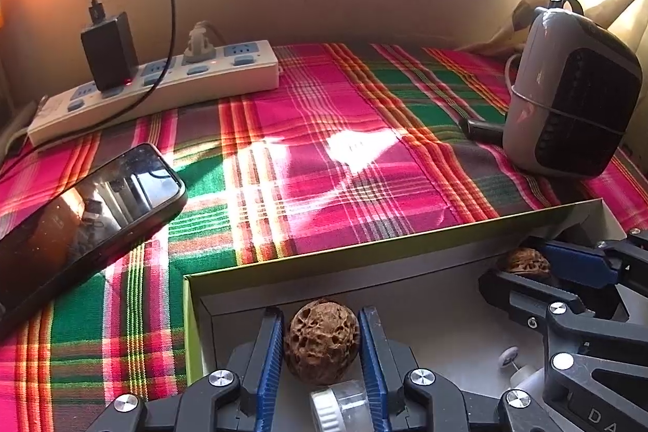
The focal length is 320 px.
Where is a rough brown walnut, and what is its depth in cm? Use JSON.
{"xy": [324, 332], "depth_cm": 10.1}
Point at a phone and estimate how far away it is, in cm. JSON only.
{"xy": [84, 230], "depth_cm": 14.8}
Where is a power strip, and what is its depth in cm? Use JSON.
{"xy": [240, 67], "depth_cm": 23.9}
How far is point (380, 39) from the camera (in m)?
0.375
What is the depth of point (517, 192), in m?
0.198
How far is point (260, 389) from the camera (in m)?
0.075
